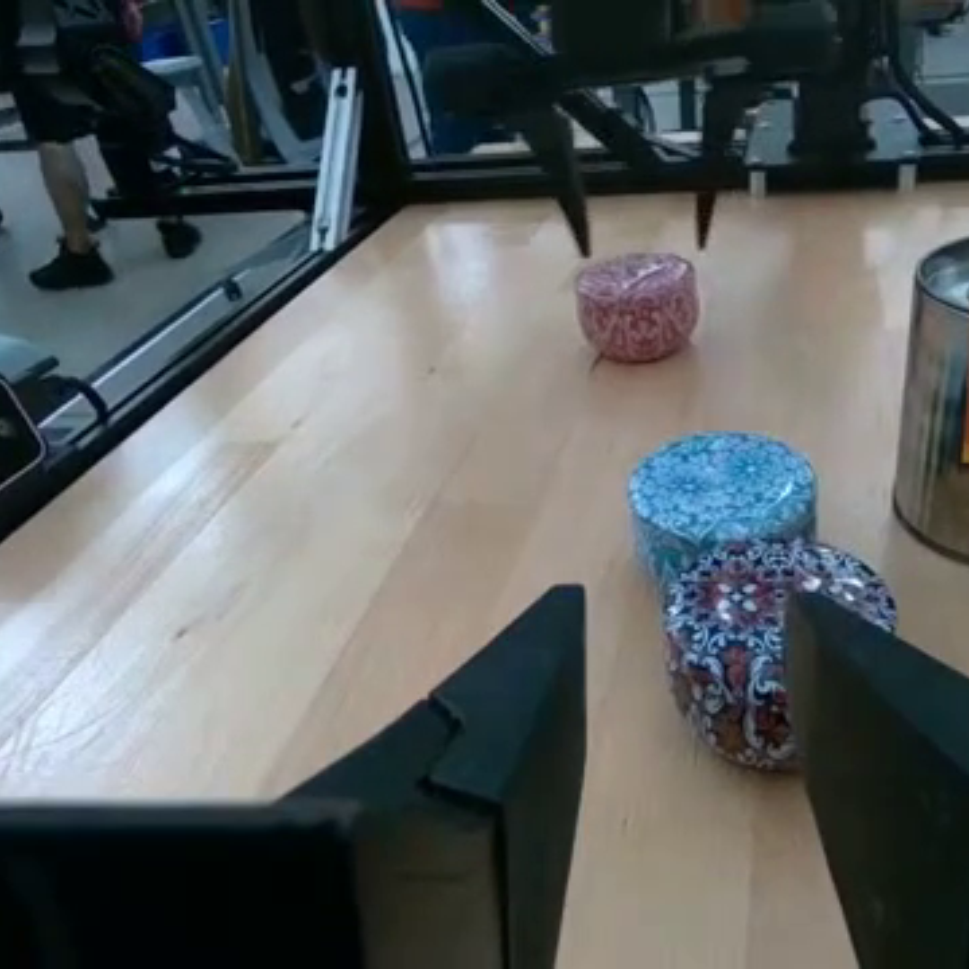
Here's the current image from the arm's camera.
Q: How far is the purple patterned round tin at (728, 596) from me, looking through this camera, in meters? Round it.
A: Approximately 0.24 meters.
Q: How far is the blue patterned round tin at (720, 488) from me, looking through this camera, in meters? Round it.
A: Approximately 0.28 meters.
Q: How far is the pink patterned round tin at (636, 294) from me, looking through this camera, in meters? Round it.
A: Approximately 0.42 meters.
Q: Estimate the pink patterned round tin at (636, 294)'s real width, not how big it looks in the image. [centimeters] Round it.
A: Approximately 6 centimeters.
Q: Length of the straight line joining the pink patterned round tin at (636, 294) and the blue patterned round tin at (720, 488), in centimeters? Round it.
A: Approximately 17 centimeters.
